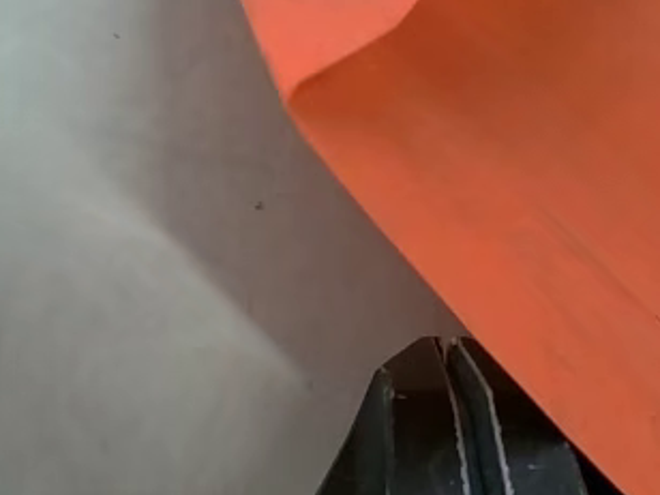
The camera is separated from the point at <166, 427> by 9 centimetres.
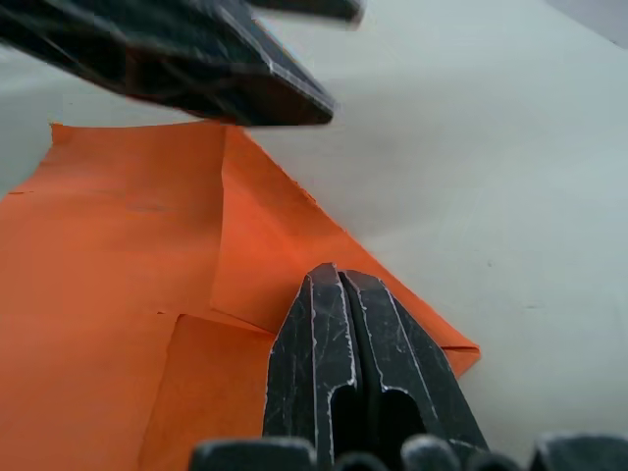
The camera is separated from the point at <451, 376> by 6 centimetres.
